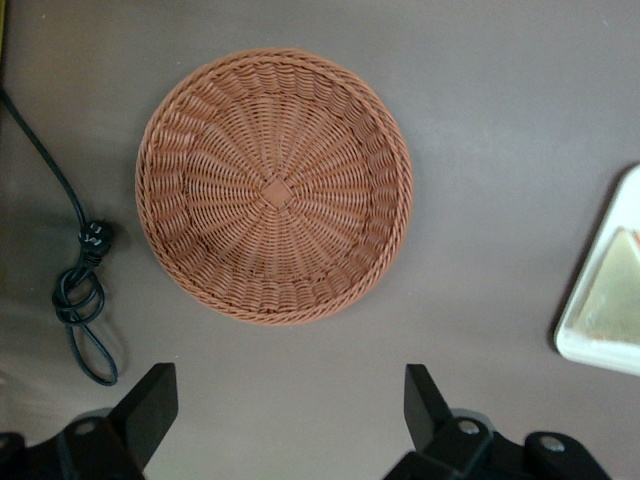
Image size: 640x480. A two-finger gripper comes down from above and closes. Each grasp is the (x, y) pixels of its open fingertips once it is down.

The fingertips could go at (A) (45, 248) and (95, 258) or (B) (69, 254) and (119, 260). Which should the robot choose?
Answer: B

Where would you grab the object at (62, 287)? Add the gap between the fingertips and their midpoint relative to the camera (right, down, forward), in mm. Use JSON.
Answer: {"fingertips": [[57, 262], [105, 275]], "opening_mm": 60, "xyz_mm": [-301, 29, 482]}

